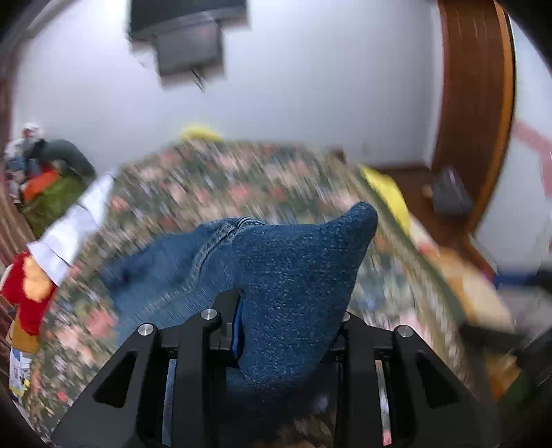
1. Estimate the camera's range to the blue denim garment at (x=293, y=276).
approx. 72mm
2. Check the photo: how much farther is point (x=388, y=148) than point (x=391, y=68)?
approx. 473mm
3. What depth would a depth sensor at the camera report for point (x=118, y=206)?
approx. 443mm
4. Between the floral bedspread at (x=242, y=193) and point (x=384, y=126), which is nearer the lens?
the floral bedspread at (x=242, y=193)
